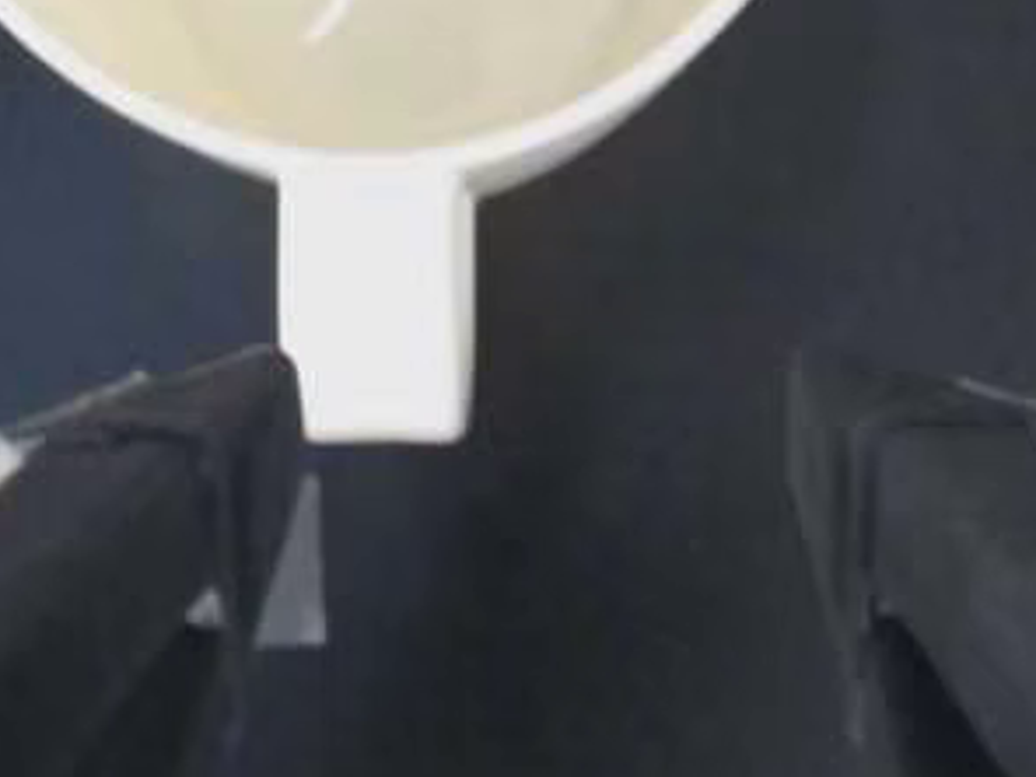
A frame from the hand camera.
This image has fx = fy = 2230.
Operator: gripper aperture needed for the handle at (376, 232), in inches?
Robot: 0.6 in
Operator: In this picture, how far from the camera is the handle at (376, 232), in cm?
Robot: 18.9 cm
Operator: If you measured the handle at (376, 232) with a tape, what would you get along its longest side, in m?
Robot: 0.024 m
